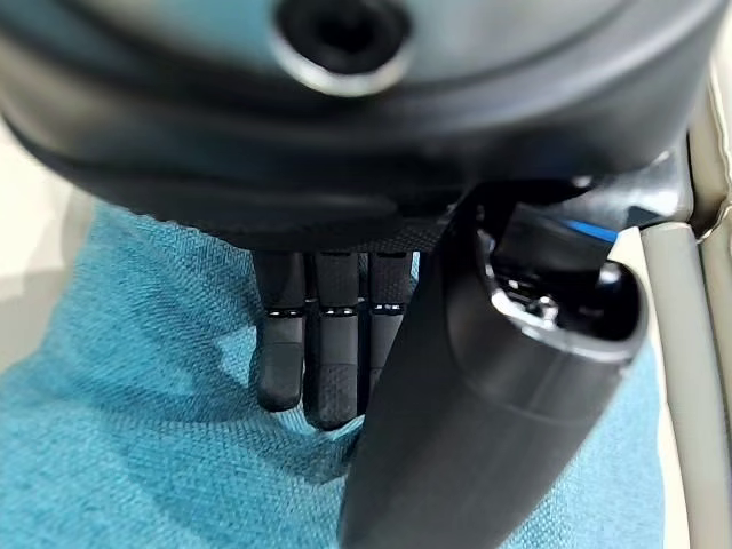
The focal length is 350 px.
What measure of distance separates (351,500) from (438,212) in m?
0.07

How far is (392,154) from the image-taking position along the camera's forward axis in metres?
0.05

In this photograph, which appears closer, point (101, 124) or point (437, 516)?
point (101, 124)

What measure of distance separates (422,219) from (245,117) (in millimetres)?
38

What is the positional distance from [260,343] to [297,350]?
0.55 inches

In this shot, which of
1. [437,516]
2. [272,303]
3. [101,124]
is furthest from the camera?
[272,303]

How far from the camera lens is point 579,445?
0.06 metres

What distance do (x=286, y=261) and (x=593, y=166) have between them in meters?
0.09

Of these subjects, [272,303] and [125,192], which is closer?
[125,192]

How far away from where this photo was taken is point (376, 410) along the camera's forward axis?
0.253 feet

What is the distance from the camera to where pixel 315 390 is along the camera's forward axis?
0.12 m

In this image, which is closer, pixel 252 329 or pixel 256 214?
pixel 256 214

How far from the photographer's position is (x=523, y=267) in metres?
0.06

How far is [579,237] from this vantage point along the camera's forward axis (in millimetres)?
61

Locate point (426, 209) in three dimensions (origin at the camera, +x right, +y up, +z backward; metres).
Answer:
(0.008, 0.015, -0.066)

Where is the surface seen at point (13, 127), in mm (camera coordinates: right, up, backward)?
(-54, 23, -49)

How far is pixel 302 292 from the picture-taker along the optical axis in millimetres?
121

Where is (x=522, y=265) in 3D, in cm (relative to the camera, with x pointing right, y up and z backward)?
(2.6, 0.4, -6.4)

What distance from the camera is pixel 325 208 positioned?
6.1 centimetres

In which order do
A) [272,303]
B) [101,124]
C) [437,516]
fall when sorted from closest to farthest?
[101,124] → [437,516] → [272,303]

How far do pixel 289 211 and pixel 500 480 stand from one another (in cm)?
6.0

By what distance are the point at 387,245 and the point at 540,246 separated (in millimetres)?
38

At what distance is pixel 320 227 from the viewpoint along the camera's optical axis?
72 millimetres
